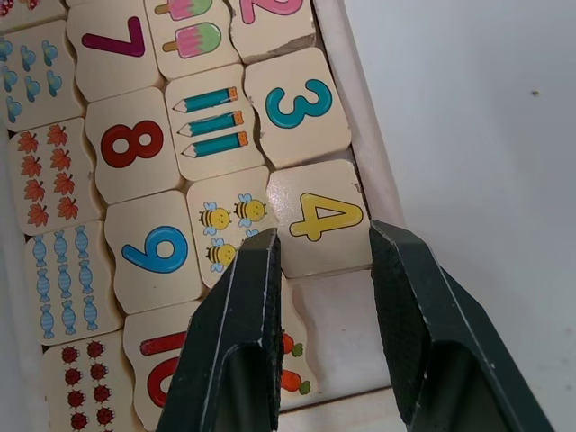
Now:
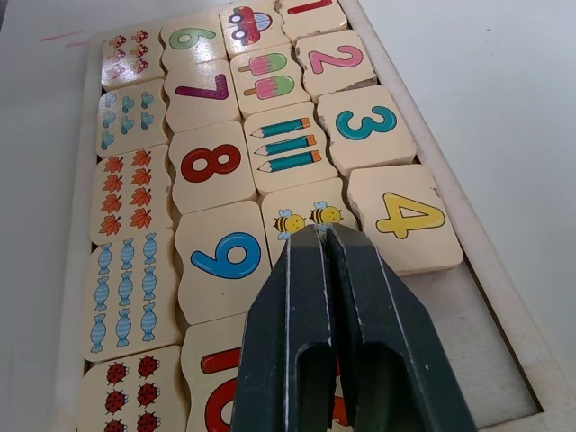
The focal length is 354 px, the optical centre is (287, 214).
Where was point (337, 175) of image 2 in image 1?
[264, 163]
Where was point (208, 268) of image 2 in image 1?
[139, 262]
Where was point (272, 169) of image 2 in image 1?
[196, 154]
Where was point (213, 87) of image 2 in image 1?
[127, 37]
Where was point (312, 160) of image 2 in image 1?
[239, 144]
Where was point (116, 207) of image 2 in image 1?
[40, 195]
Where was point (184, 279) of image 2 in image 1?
[118, 273]
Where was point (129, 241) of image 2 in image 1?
[59, 233]
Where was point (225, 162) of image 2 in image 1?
[147, 143]
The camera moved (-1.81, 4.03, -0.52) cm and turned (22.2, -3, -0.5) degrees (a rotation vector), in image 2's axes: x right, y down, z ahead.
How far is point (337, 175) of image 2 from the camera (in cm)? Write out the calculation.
In image 1: (264, 163)
Lens distortion: small
Corrected for the turn = (264, 163) rotated by (-22.2, 3, 0.5) degrees = (282, 302)
Parallax in y = 302 − 175 = 127 px
Pixels from centre = 302 − 214 = 88 px
Depth = (focal length × move down − pixels from centre × move ahead) ÷ parallax = (354 × 4.03 − 88 × (-0.52)) ÷ 127 = (1426.62 − (-45.76)) ÷ 127 = 1472.38 ÷ 127 = 11.6 cm
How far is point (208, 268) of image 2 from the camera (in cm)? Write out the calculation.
In image 1: (139, 262)
Lens distortion: small
Corrected for the turn = (139, 262) rotated by (-22.2, 3, 0.5) degrees = (140, 413)
Parallax in y = 413 − 268 = 145 px
Pixels from centre = 413 − 214 = 199 px
Depth = (focal length × move down − pixels from centre × move ahead) ÷ parallax = (354 × 4.03 − 199 × (-0.52)) ÷ 145 = (1426.62 − (-103.48)) ÷ 145 = 1530.1 ÷ 145 = 10.6 cm
